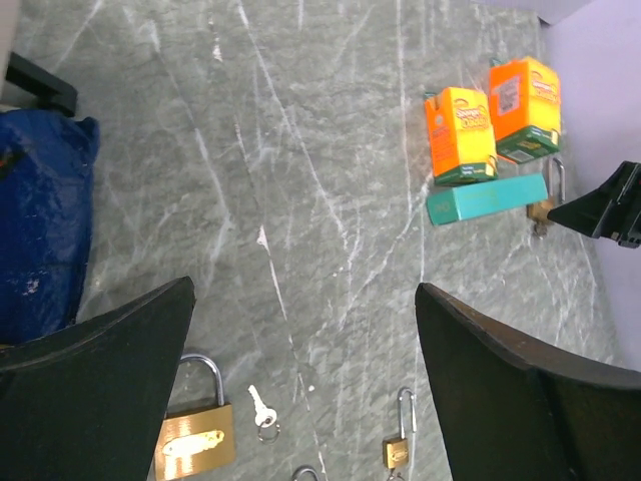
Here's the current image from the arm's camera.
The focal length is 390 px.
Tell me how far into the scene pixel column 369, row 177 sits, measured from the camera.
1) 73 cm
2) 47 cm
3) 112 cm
2
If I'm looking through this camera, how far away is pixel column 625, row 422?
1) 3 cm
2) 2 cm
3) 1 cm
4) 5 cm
4
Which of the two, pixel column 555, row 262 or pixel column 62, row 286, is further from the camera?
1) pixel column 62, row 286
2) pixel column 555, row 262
2
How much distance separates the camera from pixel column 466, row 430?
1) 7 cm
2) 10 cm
2
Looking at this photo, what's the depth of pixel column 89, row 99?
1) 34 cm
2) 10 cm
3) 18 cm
1
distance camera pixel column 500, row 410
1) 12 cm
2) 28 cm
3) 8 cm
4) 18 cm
3
